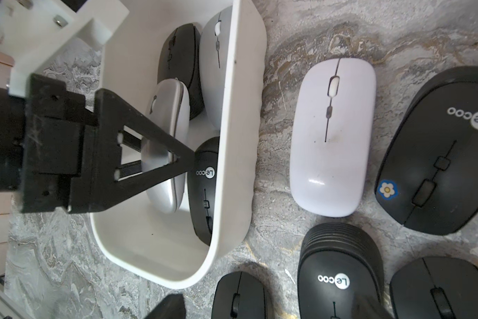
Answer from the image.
1. When the black mouse at pixel (459,139) is moved to the white mouse at pixel (168,106), does it go right or left in the photo?
left
2. Determine whether a 1 inch forward translation of the gripper leaves the fingertips short of the point level with the black mouse at pixel (459,139). Yes or no?
Yes.
3. hey, quick one: if someone slid the black mouse at pixel (459,139) over to the white mouse at pixel (168,106), would it be getting closer to the camera or farther from it?
farther
4. Which side of the mice at pixel (331,136) is the white mouse at pixel (168,106) on in the image, left or right?
left
5. Out of reach or not: with a 5 inches straight-line reach from the fingertips, is the grey mouse at pixel (215,38) out of reach? Yes or no?
Yes.
